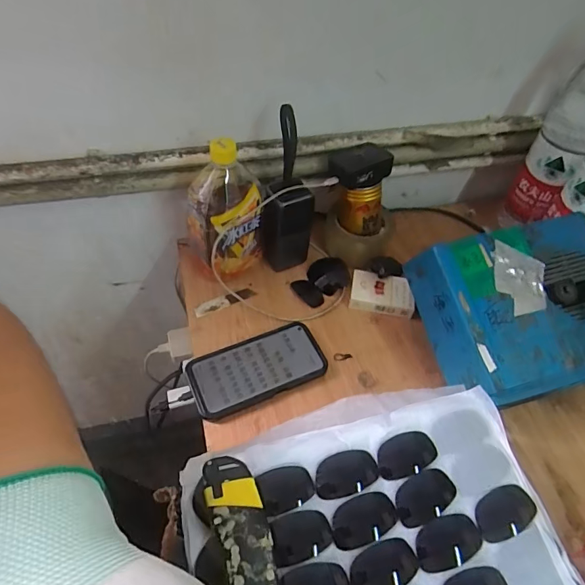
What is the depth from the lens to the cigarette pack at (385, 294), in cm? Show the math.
Edge pixels: (350, 288), (414, 299)
Physical span across the view ≈ 9.1 cm
Apparent span = √((414 - 350)² + (299 - 288)²) = 65 px
Focal length ≈ 440 px
Distance from the camera = focal length × physical span / apparent span = 440 × 9.1 / 65 = 61.6 cm
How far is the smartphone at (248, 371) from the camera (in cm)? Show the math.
Edge pixels: (192, 395), (320, 347)
Physical span across the view ≈ 16.9 cm
Apparent span = √((320 - 192)² + (395 - 347)²) = 137 px
Distance from the camera = focal length × physical span / apparent span = 440 × 16.9 / 137 = 54.3 cm
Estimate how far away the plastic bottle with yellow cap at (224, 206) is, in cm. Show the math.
Edge pixels: (224, 137), (224, 275)
Physical span across the view ≈ 18.2 cm
Apparent span = 275 - 137 = 138 px
Distance from the camera = focal length × physical span / apparent span = 440 × 18.2 / 138 = 58.0 cm
